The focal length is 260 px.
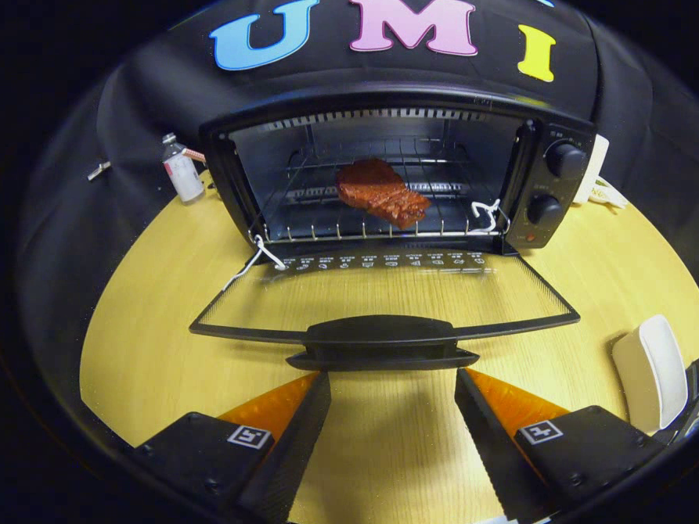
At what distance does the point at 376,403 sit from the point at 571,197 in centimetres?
27.7

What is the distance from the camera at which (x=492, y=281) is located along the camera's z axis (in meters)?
0.23

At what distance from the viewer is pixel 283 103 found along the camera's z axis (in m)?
0.14

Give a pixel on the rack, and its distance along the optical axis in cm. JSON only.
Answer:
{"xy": [365, 228], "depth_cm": 26.2}

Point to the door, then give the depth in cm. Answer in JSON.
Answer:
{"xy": [385, 302], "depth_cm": 23.1}

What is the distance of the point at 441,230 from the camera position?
0.795ft

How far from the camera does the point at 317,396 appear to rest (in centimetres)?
11.7

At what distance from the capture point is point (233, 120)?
152 millimetres

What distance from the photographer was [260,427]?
0.08 m

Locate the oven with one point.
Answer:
(396, 175)

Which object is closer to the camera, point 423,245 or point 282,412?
point 282,412

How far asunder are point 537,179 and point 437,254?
0.450 feet

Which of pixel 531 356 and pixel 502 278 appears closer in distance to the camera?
pixel 531 356

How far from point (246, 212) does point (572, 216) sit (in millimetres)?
459

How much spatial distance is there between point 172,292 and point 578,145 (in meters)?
0.49

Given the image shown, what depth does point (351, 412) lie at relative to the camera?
16.4 centimetres

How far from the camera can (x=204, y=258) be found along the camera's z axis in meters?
0.33

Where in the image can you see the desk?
(138,355)

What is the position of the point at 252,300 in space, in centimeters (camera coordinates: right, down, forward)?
(-10.5, 4.6, 25.9)

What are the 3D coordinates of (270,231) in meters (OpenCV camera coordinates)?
(-0.086, -0.038, 0.267)

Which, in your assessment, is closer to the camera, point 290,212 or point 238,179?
point 238,179
